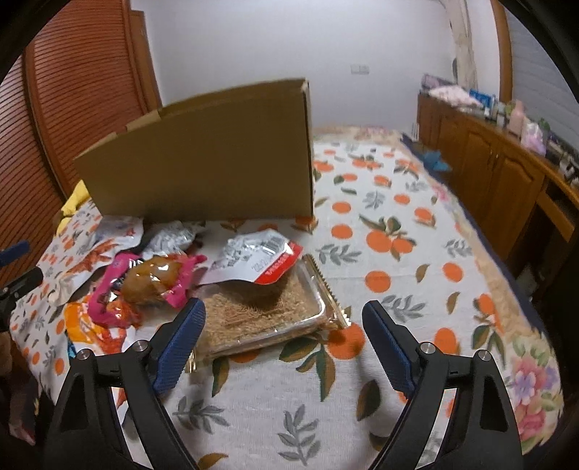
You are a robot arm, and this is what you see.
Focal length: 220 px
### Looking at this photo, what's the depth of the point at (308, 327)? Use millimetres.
123

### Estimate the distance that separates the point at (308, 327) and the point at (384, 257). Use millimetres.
93

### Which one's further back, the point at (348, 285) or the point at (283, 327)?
point at (348, 285)

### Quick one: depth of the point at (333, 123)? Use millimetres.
1894

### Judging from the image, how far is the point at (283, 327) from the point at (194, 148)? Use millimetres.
163

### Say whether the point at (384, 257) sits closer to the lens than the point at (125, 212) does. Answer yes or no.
Yes

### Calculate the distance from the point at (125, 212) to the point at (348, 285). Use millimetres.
280

